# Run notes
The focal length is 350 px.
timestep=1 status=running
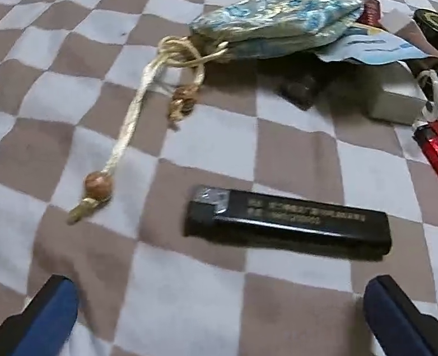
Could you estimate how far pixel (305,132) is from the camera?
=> Maybe 6.3 inches.
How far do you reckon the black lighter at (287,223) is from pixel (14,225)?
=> It comes to 4.1 inches.
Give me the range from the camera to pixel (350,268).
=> Estimated at 4.7 inches.
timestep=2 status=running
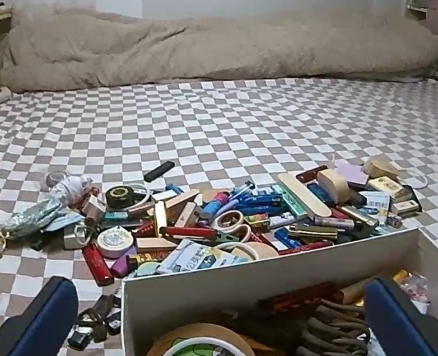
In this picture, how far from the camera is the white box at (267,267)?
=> Its depth is about 11.3 inches.
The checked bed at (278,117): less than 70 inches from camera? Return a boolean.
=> True
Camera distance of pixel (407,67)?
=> 51.5 inches from the camera.
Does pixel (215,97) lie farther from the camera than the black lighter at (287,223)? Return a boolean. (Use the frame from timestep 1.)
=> True
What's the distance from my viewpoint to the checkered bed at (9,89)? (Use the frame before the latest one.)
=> It's about 6.3 inches away.
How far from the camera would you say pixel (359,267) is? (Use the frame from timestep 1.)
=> Depth: 4.7 inches.
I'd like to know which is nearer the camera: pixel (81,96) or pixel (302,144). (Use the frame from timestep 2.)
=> Should be pixel (302,144).
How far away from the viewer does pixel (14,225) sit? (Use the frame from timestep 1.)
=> Close to 4.6 inches.
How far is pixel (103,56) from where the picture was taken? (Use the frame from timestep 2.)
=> Around 44.3 inches.
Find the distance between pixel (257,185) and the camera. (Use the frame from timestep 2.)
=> The camera is 24.9 inches from pixel (257,185).
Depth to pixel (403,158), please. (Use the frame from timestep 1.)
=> 6.2 inches from the camera.
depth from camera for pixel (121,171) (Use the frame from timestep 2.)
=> Pixel (121,171) sits about 26.4 inches away.
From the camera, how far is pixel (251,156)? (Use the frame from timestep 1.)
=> Depth: 5.8 inches.
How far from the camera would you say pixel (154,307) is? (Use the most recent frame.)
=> The camera is 10.7 inches from pixel (154,307).
